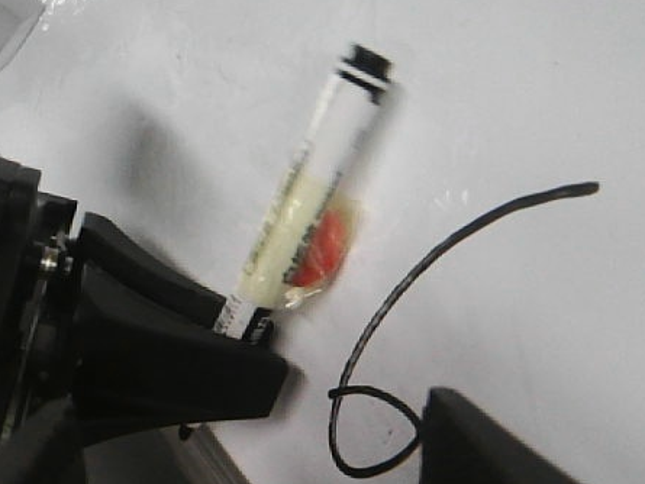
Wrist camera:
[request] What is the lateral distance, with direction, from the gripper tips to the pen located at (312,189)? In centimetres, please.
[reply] right: 1.8 centimetres
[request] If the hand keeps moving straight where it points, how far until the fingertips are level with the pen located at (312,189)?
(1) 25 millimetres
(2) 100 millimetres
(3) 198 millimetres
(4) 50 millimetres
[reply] 2
